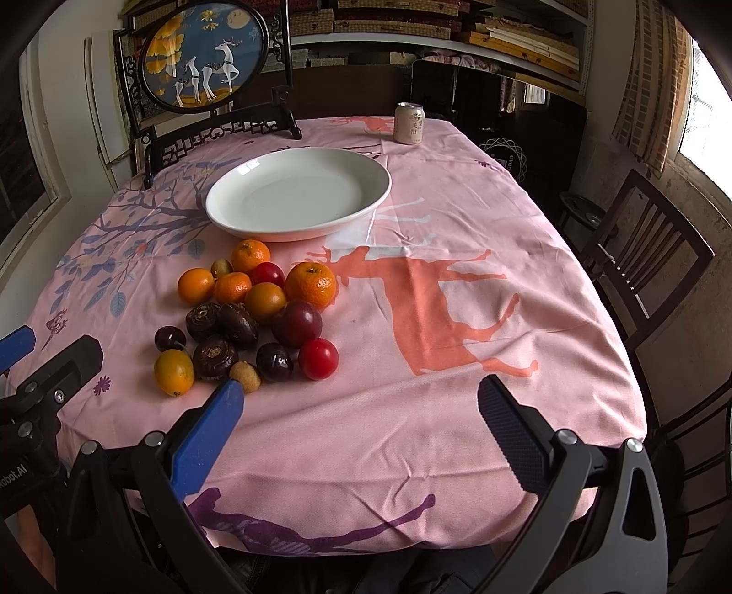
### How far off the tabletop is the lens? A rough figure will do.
195 mm

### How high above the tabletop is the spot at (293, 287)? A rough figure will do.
20 mm

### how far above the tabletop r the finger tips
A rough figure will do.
72 mm

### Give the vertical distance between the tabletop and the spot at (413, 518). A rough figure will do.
0 mm

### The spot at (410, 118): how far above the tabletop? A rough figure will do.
59 mm

